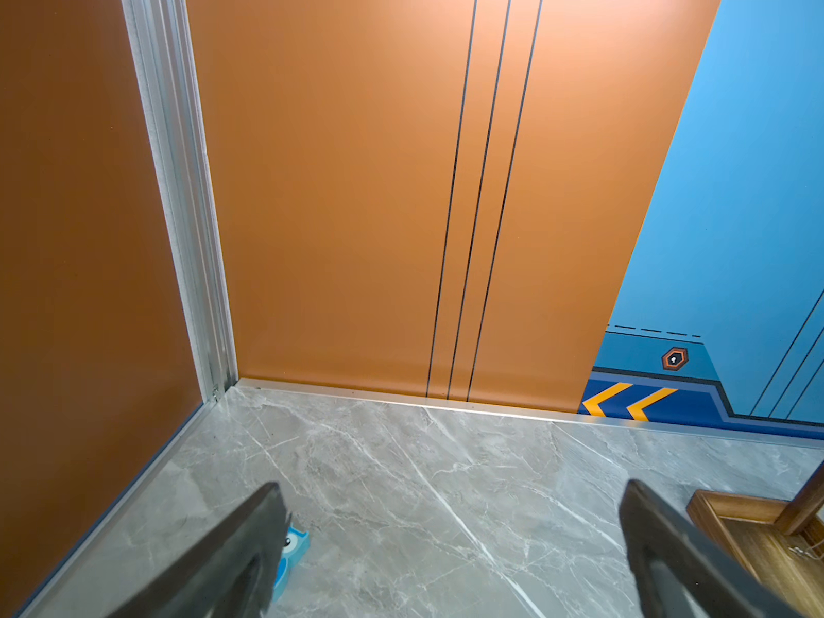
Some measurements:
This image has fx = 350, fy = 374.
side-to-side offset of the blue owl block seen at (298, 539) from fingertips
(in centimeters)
15.3 centimeters left
